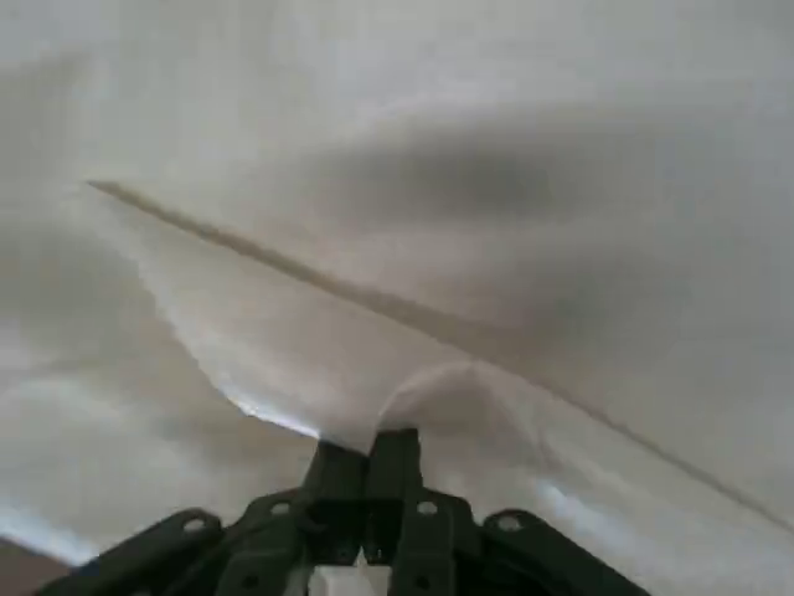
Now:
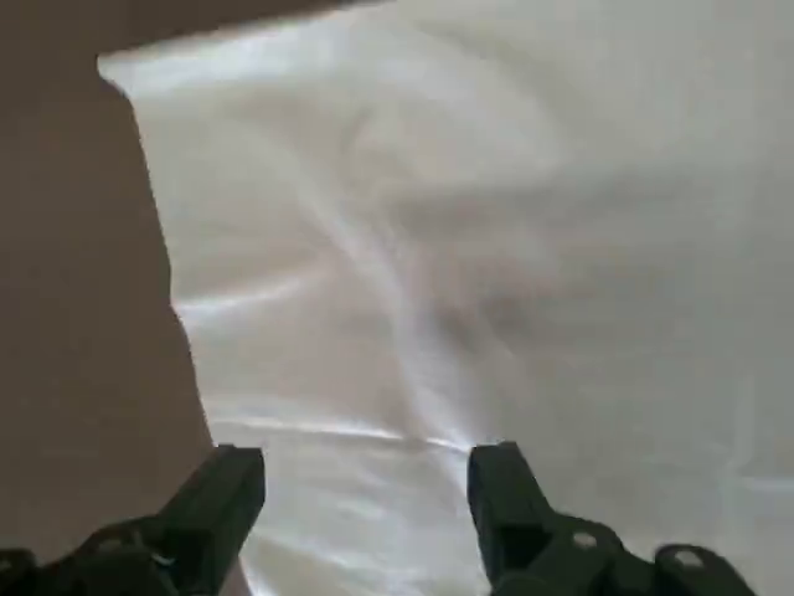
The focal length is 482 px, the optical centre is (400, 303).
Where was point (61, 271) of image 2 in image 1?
out of view
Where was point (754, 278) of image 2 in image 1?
[336, 264]
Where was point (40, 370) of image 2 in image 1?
out of view
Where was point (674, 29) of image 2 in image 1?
out of view
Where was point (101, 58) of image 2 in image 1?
out of view
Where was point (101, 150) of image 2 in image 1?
out of view
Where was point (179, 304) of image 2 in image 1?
out of view
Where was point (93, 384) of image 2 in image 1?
out of view
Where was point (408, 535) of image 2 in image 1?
out of view
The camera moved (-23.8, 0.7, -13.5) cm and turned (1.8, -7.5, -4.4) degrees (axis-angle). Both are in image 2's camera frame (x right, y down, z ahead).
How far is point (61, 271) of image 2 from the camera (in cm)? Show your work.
Match in image 1: out of view, so can't triangulate
Depth ≈ 46.2 cm
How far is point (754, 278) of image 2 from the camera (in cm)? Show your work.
Match in image 1: (336, 264)
Lens distortion: small
With the camera's turn undone = (336, 264) rotated by (-1.8, 7.5, 4.4) degrees = (402, 277)
Parallax in x = 402 - 754 = -352 px
Pixels from centre = 402 - 400 = 2 px
Depth = (focal length × move right - pixels from centre × move ahead) / parallax = (482 × (-23.8) - 2 × (-13.5)) / (-352) = (-11471.6 - (-27)) / (-352) = -11444.6 / (-352) = 32.5 cm
